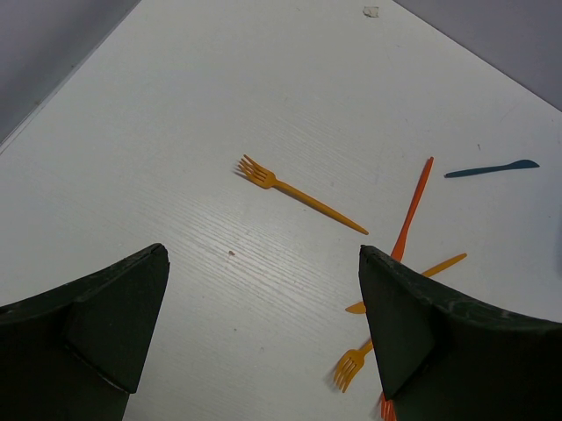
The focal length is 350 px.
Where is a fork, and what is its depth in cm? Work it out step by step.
Pixel: (352, 361)
Edge pixels: (336, 384), (362, 346)
Span in the image = √((362 − 336)² + (384 − 346)²) = 46 px
Actual span ≈ 5.0 cm
Depth = focal length × actual span ÷ span in the image = 350 × 5.0 ÷ 46 = 38.0 cm
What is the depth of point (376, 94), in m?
0.488
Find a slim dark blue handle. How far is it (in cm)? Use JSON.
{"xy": [522, 164], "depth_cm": 52.7}
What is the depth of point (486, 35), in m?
0.540
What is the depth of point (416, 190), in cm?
46.0
